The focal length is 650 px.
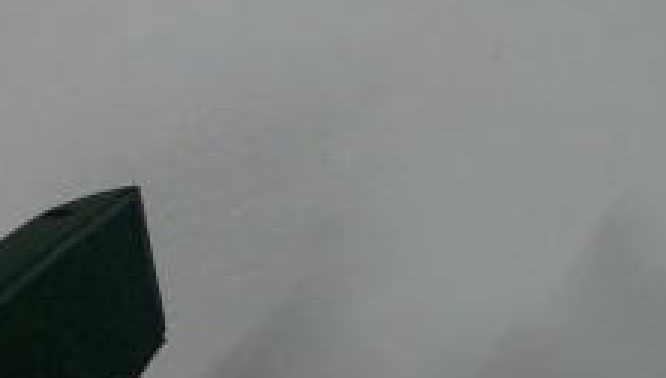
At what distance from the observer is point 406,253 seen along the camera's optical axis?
0.13 meters

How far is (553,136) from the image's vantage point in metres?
0.14

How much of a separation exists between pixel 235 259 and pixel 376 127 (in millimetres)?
42

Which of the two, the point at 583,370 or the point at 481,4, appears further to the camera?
the point at 481,4

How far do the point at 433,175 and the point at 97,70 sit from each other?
0.08m

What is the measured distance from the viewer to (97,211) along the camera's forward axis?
8.4 centimetres

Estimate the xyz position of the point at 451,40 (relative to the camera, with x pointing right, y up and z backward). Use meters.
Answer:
(0.029, 0.036, -0.157)

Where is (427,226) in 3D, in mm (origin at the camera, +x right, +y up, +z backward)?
(20, -8, -133)

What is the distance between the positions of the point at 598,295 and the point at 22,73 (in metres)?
0.14

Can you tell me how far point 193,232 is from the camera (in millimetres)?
137

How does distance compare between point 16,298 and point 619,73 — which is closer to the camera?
point 16,298

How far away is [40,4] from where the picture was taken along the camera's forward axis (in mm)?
173

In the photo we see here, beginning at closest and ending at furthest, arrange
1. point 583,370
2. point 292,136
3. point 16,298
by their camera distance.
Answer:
1. point 16,298
2. point 583,370
3. point 292,136

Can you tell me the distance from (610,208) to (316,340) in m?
0.07

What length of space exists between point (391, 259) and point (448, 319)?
0.02m

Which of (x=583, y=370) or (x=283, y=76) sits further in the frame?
(x=283, y=76)

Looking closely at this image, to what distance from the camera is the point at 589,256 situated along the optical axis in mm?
126

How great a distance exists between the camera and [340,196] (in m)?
0.14

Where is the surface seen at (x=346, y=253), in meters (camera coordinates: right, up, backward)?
(0.003, -0.013, -0.132)

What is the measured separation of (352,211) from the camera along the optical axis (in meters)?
0.14

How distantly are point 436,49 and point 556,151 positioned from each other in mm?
39

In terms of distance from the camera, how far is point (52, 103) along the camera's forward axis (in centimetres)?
15.7

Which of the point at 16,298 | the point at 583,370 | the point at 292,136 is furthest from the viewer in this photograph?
the point at 292,136
